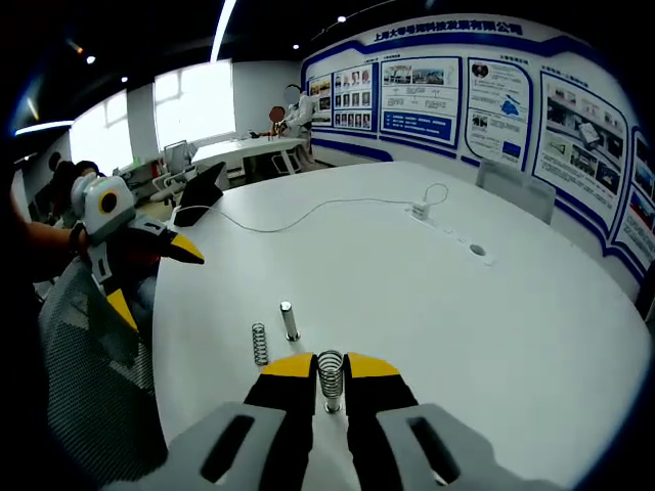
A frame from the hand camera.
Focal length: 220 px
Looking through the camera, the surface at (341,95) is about 293 cm away.
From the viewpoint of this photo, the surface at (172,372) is 18 cm away.
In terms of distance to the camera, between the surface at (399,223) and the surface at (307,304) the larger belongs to the surface at (399,223).
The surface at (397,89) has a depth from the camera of 204 cm.
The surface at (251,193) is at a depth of 64 cm.
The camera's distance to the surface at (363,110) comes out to 270 cm.
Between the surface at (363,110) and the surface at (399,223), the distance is 304 cm.
